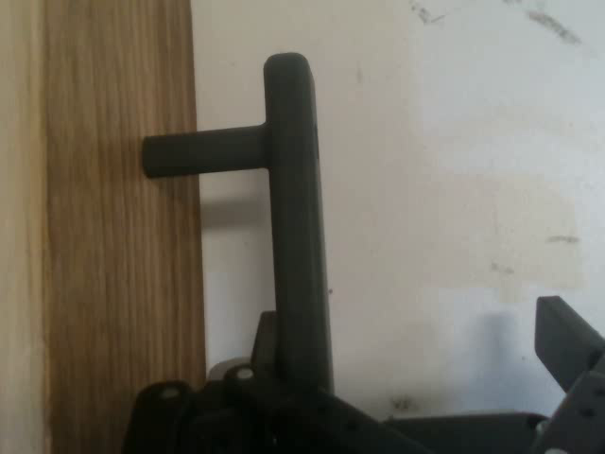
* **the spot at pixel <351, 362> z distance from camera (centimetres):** 23
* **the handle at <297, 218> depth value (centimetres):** 15
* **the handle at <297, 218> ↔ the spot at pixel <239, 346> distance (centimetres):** 10
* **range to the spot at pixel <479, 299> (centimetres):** 22
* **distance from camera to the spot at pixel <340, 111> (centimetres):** 24
